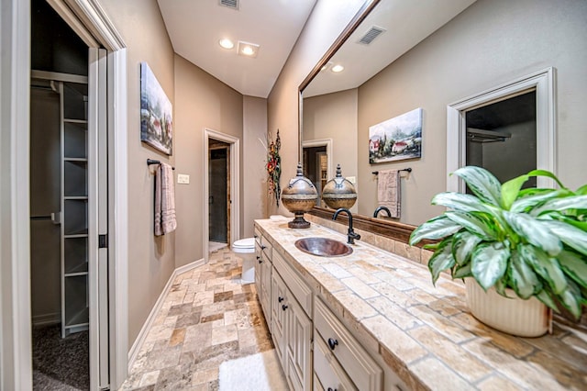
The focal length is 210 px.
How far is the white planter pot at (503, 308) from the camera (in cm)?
49.5
